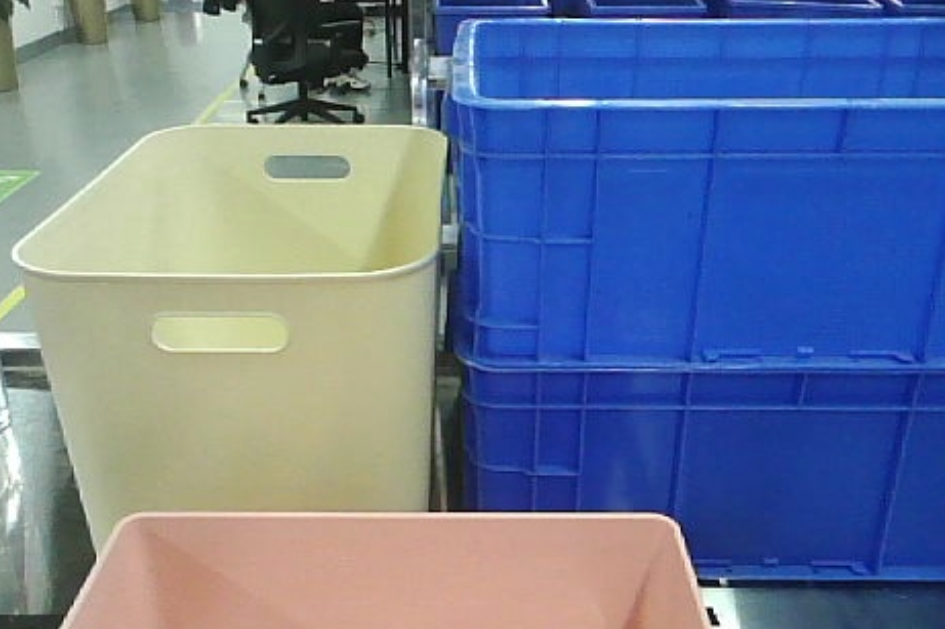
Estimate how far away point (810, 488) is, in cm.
66.1
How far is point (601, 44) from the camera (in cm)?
82.4
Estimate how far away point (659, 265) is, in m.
0.591
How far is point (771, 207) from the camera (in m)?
0.578
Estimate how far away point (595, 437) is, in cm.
64.3
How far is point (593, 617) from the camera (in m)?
0.607
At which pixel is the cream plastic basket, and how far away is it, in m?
(224, 326), 0.948 m
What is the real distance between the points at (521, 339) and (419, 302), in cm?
6.8
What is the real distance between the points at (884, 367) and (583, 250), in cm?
20.2
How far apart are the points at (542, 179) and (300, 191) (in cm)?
39.1
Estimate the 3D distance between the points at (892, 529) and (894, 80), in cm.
39.3
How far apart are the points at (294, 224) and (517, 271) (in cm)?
38.1
